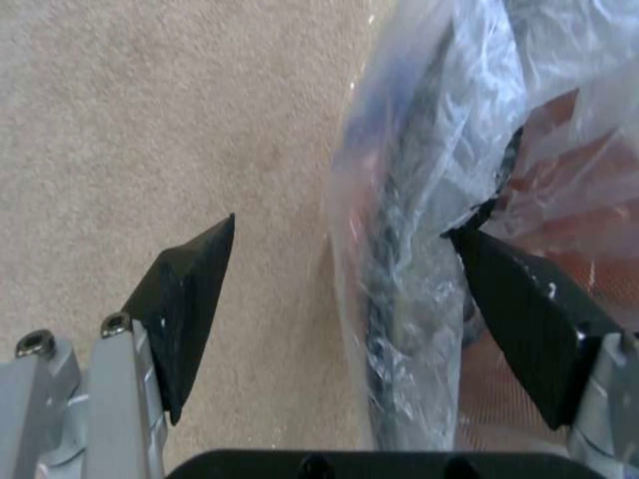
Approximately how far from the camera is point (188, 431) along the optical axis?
1.135 feet

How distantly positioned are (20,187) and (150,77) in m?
0.154

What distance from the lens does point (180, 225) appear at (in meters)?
0.339

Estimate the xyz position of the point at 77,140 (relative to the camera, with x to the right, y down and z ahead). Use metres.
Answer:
(-0.247, -0.076, 0.328)

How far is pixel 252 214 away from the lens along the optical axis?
1.130ft

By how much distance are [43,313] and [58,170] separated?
0.366ft

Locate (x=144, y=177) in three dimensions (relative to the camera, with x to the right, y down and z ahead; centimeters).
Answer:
(-18.2, -4.8, 33.4)

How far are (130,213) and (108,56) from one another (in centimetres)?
12.1

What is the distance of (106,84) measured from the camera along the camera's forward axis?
328mm

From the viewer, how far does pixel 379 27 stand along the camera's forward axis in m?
0.356

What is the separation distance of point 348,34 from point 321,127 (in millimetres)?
80

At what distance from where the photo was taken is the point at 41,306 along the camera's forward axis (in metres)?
0.331

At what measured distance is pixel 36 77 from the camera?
1.060 feet

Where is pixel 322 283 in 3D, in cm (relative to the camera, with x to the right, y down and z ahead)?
(0.3, 3.6, 35.3)

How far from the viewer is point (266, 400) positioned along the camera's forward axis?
0.352 metres

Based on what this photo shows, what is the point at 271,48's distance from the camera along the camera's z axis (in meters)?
0.340

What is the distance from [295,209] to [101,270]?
0.206 m

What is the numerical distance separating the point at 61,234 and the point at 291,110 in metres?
0.255
